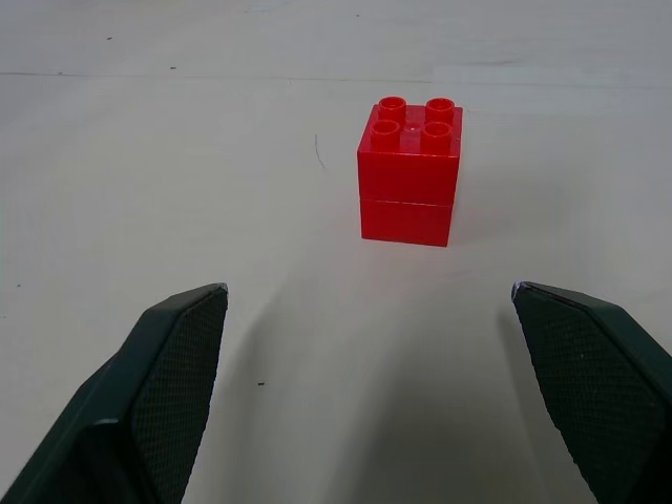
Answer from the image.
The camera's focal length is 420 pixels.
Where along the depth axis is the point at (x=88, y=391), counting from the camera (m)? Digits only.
0.061
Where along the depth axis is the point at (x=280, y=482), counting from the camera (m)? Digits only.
0.095
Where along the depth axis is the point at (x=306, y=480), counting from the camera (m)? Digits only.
0.095
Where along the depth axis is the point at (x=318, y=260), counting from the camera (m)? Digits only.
0.141
